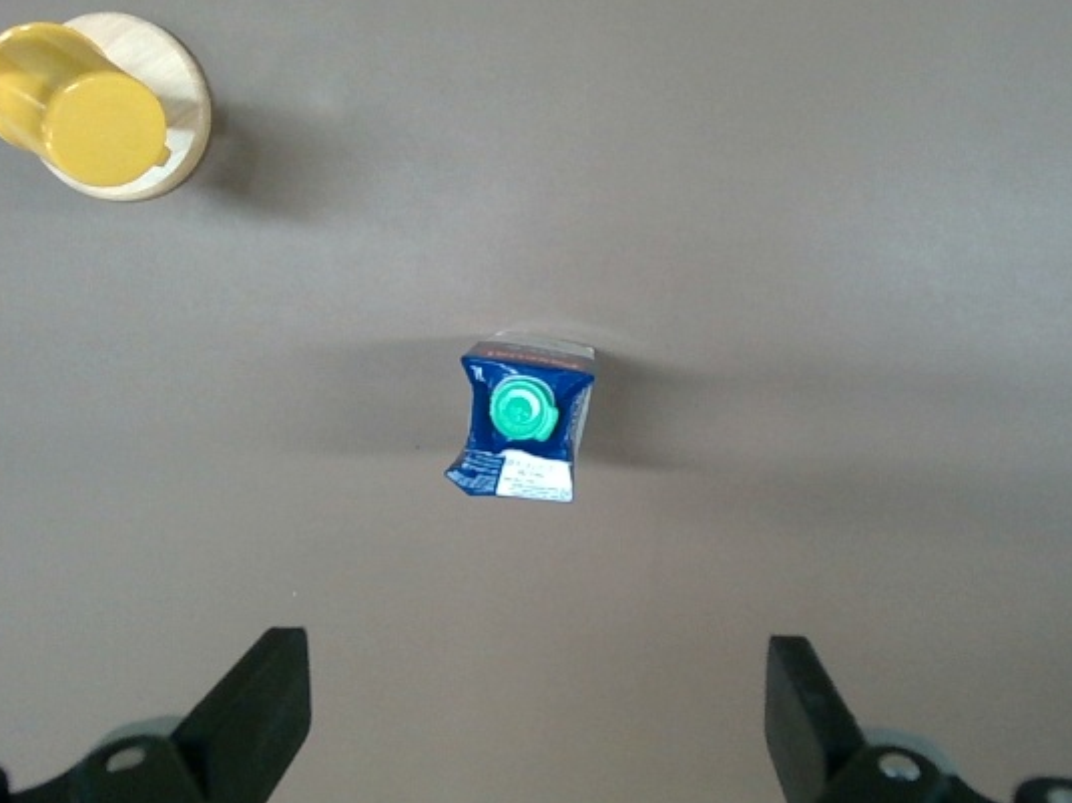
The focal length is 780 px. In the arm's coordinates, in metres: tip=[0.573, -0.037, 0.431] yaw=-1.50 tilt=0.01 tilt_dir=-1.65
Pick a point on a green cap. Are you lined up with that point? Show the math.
Green cap: at (522, 406)
Going straight down, the gripper lands at: (563, 464)
Offset right in the picture ≈ -0.020 m
Offset up in the picture ≈ 0.030 m
Picture right, in the arm's axes = (cos(yaw), sin(yaw)) = (cos(-1.50), sin(-1.50)) = (0.071, -0.997)
Picture up, in the arm's axes = (-sin(yaw), cos(yaw)) = (0.997, 0.071)
Move = offset right * picture right + offset up * picture up = -0.020 * (0.071, -0.997) + 0.030 * (0.997, 0.071) = (0.028, 0.022) m
Target = tip + move = (0.573, -0.037) + (0.028, 0.022) = (0.601, -0.015) m
Length of the move = sqrt(0.028^2 + 0.022^2) = 0.036 m
Lined up (within 0.02 m)? 0.036 >= 0.02, so no
